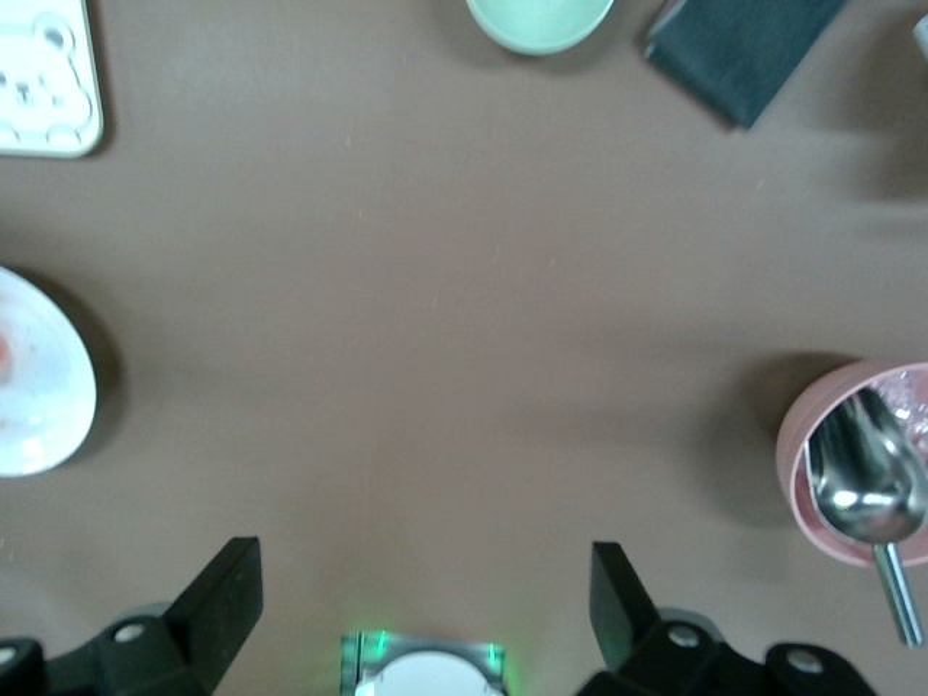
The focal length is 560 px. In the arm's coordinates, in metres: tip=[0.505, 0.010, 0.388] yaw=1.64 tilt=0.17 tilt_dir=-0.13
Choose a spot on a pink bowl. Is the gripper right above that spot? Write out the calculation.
Pink bowl: at (817, 402)
Going straight down, the gripper lands at: (465, 298)
Offset right in the picture ≈ 0.304 m
Offset up in the picture ≈ -0.079 m
Picture right, in the arm's axes = (cos(yaw), sin(yaw)) = (cos(1.64), sin(1.64)) = (-0.069, 0.998)
Picture up, in the arm's axes = (-sin(yaw), cos(yaw)) = (-0.998, -0.069)
Move = offset right · picture right + offset up · picture up = 0.304 · (-0.069, 0.998) + (-0.079) · (-0.998, -0.069) = (0.058, 0.309) m
Target = tip + move = (0.505, 0.010) + (0.058, 0.309) = (0.563, 0.319) m
Distance to move = √(0.058² + 0.309²) = 0.314 m
Lined up (within 0.02 m)? 0.314 ≥ 0.02, so no
